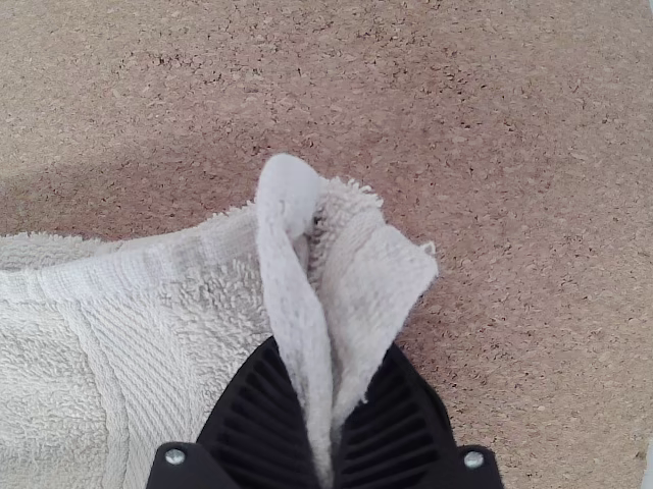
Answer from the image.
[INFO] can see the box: no
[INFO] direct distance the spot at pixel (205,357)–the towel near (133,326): 1.9 centimeters
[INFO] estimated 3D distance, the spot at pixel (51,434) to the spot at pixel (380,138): 11.4 centimeters
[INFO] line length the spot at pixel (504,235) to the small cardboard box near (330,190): not visible
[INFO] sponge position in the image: not in the image
